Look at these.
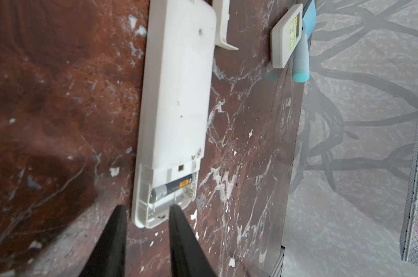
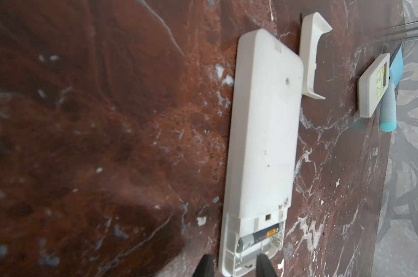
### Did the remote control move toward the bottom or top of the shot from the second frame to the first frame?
top

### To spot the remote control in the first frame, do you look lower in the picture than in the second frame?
no

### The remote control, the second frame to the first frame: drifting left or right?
left

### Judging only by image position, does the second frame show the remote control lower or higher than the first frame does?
lower

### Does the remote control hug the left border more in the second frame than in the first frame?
no

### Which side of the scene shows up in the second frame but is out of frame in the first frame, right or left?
left

